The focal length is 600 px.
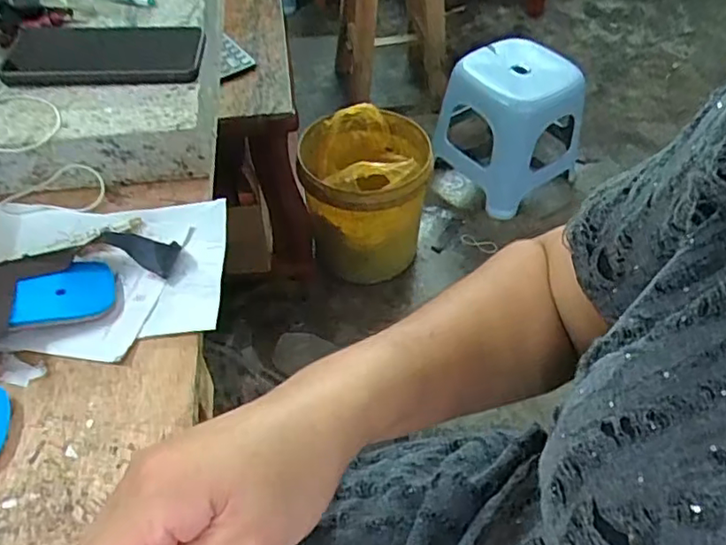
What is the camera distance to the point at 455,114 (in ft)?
4.882

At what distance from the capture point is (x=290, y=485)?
222 mm

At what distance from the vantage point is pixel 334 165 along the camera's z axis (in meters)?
1.276

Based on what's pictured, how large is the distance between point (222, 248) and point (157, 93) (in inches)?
6.05

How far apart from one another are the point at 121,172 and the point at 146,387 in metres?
0.206

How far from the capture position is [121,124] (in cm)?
48.8

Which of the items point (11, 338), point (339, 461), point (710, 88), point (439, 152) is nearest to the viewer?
point (339, 461)

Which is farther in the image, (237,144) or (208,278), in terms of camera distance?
(237,144)

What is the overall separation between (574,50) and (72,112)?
1.852 m

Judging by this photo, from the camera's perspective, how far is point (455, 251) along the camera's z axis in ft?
4.642

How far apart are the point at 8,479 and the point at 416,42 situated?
5.463 ft

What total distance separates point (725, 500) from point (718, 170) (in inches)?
4.57

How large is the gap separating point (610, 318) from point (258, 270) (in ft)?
3.249

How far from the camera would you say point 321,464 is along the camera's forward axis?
23.3 centimetres

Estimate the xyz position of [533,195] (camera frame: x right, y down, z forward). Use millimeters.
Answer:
(428, -194, 1496)

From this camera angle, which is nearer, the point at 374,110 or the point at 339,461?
the point at 339,461

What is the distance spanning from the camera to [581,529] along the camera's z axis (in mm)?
213

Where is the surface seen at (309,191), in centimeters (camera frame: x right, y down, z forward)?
(-10.3, -15.5, 116.2)

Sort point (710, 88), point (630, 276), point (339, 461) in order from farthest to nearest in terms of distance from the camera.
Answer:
1. point (710, 88)
2. point (630, 276)
3. point (339, 461)

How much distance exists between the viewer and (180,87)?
0.520 m

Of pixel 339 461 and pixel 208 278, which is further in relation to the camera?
pixel 208 278

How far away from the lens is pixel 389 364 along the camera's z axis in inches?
10.82

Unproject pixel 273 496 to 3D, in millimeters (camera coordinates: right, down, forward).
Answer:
(-32, 80, 218)
